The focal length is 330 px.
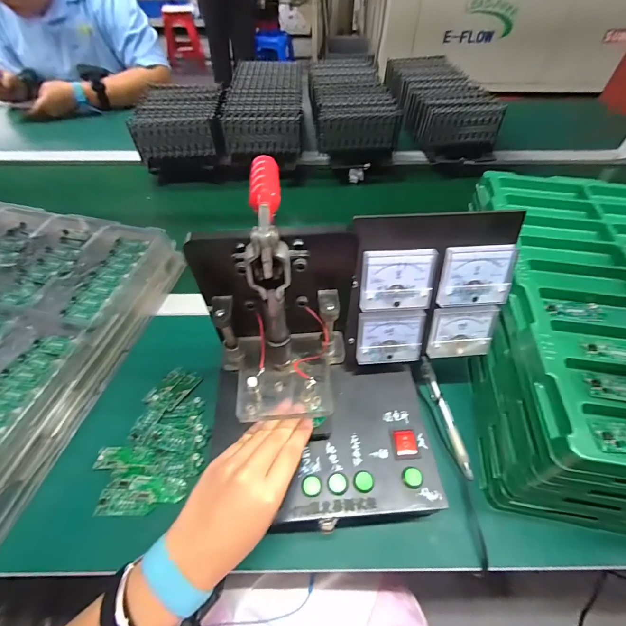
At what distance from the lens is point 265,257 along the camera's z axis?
18.9 centimetres

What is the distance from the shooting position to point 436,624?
82.5cm

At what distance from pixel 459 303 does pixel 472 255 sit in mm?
47

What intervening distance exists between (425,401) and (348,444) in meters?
0.130

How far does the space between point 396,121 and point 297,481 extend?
702 millimetres

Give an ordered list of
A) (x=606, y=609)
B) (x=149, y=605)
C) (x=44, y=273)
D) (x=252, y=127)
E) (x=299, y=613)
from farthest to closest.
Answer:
1. (x=606, y=609)
2. (x=252, y=127)
3. (x=44, y=273)
4. (x=299, y=613)
5. (x=149, y=605)

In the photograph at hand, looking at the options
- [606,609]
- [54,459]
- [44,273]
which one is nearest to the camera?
[54,459]

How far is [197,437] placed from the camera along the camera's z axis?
36.9 cm

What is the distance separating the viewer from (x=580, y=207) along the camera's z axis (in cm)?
43.7

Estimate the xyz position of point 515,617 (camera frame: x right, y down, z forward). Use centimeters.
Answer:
(47.8, 71.9, 77.3)

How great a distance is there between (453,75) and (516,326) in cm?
79.7

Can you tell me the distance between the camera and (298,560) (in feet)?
1.049

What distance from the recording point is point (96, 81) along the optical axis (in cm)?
87.2

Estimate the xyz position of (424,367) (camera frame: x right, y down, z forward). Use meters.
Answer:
(0.144, 0.071, 0.422)

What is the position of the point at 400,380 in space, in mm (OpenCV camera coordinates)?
(97, 75, 364)

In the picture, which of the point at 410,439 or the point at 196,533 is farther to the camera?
the point at 410,439

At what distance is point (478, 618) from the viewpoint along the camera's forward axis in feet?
2.638

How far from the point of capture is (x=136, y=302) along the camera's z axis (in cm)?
44.8

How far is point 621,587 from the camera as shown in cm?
91.3

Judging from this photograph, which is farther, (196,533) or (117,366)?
(117,366)

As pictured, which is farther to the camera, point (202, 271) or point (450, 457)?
point (450, 457)

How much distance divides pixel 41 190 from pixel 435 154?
113.7cm

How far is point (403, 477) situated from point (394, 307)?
0.159m
